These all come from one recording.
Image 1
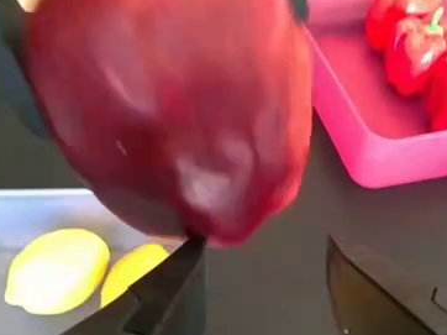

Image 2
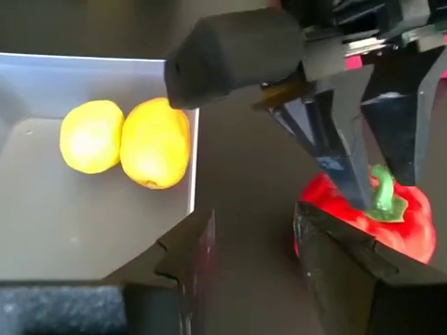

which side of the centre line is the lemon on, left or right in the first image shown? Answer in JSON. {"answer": "left"}
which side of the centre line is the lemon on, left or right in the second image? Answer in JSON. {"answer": "left"}
